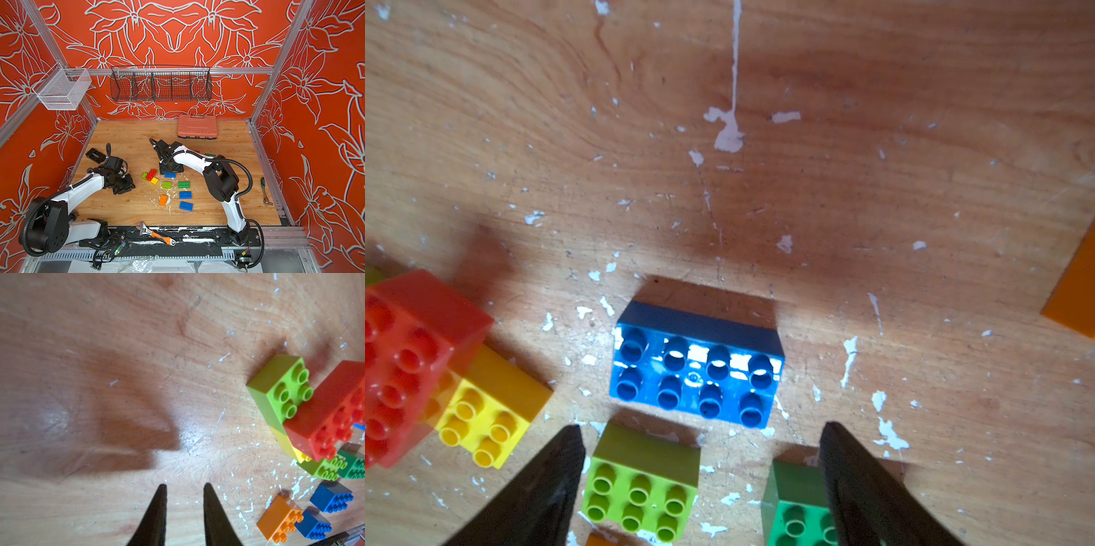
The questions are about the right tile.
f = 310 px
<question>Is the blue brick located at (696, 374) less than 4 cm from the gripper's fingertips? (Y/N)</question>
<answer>Y</answer>
